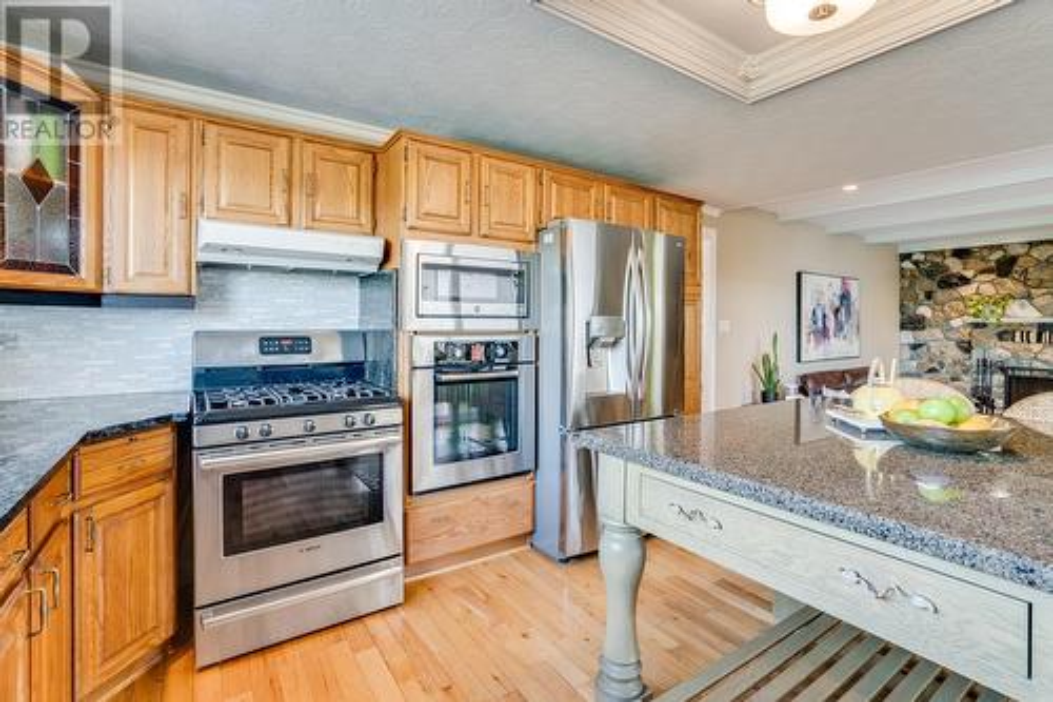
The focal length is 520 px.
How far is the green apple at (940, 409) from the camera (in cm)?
127.2
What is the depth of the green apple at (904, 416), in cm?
132.3
